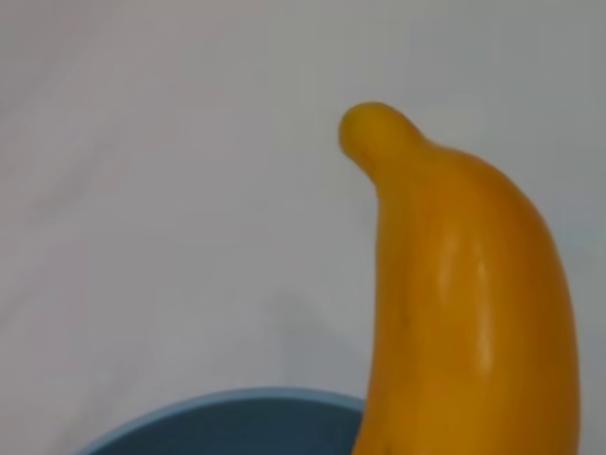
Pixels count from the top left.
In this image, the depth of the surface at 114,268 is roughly 0.351 m.
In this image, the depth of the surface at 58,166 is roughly 0.404 m.
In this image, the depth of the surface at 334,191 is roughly 0.345 m.
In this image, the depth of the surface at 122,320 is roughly 0.331 m.
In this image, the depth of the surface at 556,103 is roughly 0.345 m.
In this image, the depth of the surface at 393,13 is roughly 0.413 m.
